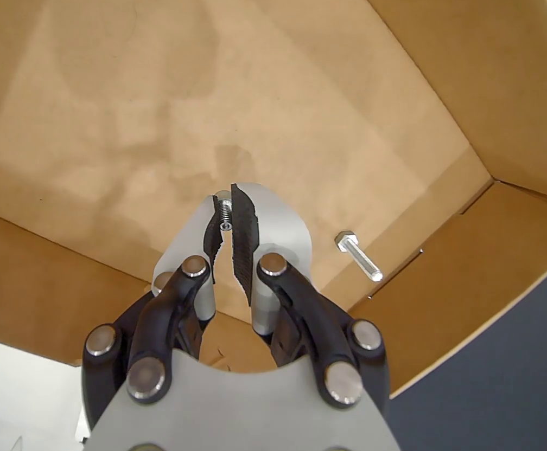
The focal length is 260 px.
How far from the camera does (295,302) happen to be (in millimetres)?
80

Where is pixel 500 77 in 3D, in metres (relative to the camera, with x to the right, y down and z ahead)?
(0.100, -0.064, 0.110)

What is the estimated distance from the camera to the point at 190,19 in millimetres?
102

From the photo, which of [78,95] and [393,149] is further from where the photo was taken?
[393,149]

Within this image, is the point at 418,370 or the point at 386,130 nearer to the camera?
the point at 386,130

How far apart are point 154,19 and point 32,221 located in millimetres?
126

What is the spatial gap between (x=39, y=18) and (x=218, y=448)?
15.9cm

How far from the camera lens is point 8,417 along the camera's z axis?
0.223 m

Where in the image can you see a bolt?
[224, 215]

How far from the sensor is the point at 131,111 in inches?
4.54

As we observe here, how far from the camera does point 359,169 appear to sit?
0.535 feet

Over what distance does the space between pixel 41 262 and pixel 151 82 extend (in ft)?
0.362

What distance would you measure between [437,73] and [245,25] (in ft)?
0.334

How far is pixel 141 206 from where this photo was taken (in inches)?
5.58

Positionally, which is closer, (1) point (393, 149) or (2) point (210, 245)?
(2) point (210, 245)

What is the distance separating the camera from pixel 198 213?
0.374ft

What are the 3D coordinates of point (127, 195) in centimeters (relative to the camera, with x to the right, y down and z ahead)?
(-8.2, -1.6, 13.7)

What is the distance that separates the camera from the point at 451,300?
184 mm
